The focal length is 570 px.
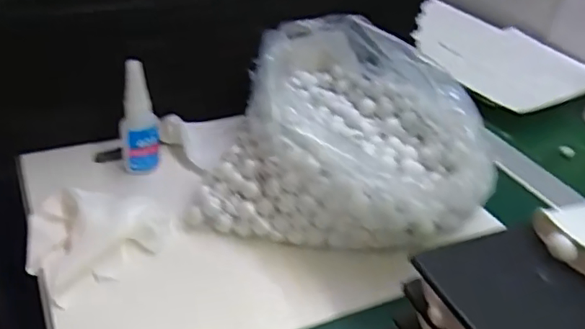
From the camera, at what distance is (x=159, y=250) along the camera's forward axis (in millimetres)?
457

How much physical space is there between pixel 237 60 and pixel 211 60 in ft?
0.104

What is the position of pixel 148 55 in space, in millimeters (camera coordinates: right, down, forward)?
(-157, -120, 624)

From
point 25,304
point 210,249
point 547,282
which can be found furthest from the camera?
point 25,304

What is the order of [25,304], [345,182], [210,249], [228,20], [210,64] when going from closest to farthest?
[345,182] → [210,249] → [228,20] → [210,64] → [25,304]

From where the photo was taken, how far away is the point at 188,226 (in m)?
0.472

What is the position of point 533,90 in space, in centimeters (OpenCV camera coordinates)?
(34.9, -10.8, 85.2)

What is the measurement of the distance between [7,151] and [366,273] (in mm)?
1332

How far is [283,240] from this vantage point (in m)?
0.468

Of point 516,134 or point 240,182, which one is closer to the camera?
point 240,182

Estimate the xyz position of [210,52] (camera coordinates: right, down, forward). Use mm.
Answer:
(-89, -123, 624)

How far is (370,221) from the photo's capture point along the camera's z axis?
427 mm

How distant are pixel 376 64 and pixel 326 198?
0.187 metres

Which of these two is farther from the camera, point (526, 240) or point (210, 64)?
point (210, 64)

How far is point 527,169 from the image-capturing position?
0.623m

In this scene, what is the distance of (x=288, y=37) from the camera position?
23.25 inches

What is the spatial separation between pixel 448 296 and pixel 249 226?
0.183 metres

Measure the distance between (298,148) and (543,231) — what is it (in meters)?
0.179

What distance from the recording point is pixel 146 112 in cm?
50.5

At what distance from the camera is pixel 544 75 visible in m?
0.861

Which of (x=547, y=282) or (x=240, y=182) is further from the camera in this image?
(x=240, y=182)

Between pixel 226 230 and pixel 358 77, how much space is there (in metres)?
0.222

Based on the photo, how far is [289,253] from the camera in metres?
0.471
